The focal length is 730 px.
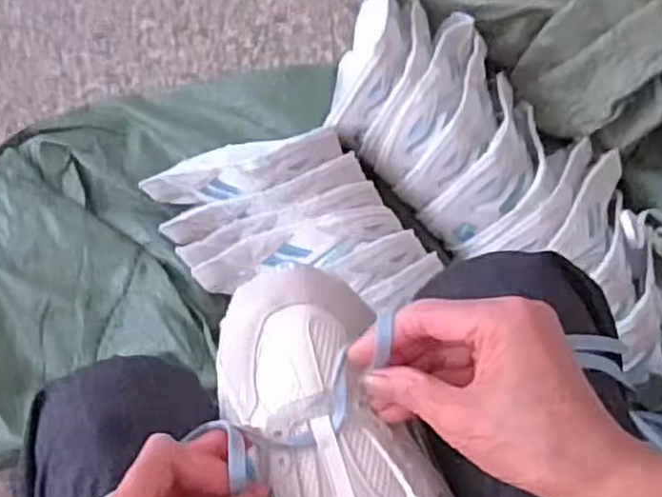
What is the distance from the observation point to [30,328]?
81.2cm

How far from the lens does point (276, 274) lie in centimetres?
41.1

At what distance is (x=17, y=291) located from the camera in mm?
816

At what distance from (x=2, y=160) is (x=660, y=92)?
74.6 cm

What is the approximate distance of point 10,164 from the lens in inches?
33.93

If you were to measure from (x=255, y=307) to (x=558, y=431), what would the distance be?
0.175 m

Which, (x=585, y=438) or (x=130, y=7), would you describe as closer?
(x=585, y=438)

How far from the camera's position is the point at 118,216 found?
2.836ft

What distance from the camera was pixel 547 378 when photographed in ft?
1.050

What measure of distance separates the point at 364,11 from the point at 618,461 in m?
0.776

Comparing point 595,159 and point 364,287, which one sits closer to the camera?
point 364,287

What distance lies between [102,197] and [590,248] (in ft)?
1.797

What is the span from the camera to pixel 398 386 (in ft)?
1.191

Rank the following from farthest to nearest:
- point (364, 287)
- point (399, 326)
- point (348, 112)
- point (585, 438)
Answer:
point (348, 112) → point (364, 287) → point (399, 326) → point (585, 438)

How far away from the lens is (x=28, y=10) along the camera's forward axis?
97.5cm

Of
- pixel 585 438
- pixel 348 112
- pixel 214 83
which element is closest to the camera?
pixel 585 438

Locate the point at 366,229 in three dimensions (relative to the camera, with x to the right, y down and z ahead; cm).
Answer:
(3.5, -1.7, 75.0)

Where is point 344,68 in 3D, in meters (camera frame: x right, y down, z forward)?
(0.016, -0.226, 0.960)

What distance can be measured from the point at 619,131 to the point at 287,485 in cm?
64.5

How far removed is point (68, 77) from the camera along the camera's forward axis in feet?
3.087

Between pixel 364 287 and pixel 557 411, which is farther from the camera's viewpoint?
pixel 364 287

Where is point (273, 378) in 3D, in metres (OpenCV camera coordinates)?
(-0.031, 0.071, 0.395)

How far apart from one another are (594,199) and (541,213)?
0.079 m
